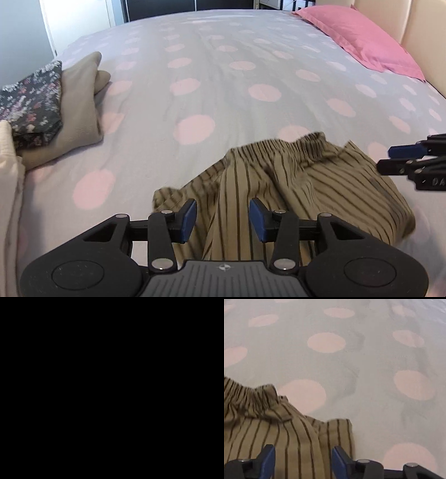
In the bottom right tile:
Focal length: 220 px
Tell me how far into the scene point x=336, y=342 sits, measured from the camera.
41.4 cm
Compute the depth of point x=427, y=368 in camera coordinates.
37.3 cm
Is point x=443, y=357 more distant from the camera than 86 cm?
no
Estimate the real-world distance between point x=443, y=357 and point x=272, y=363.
32.6 cm
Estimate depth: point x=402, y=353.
40.2 cm
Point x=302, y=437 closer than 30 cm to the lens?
yes
